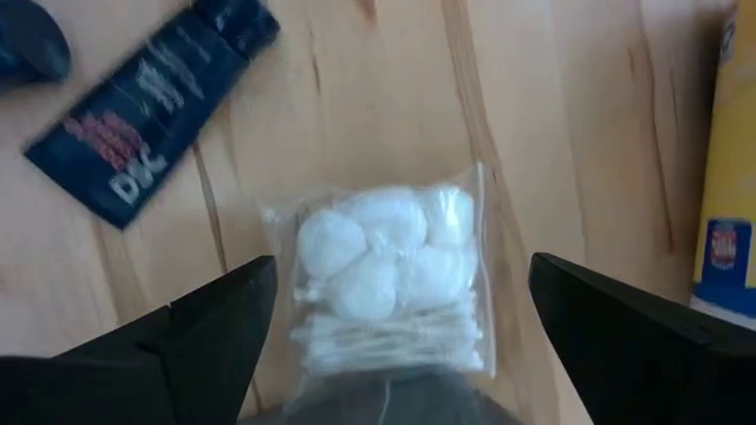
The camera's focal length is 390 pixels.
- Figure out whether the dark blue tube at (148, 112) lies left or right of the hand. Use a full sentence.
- The side of the gripper that the dark blue tube at (148, 112) is on is the left.
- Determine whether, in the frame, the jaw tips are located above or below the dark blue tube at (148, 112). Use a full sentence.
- The jaw tips appear below the dark blue tube at (148, 112) in the frame.
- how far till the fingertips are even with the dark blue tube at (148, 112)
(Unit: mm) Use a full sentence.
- Depth-wise, along the approach, the dark blue tube at (148, 112) lies in front of the fingers by 49 millimetres.
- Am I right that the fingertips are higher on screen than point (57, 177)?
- No.
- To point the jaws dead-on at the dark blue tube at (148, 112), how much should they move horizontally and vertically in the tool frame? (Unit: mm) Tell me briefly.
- It's 95 millimetres to the left and 40 millimetres up.
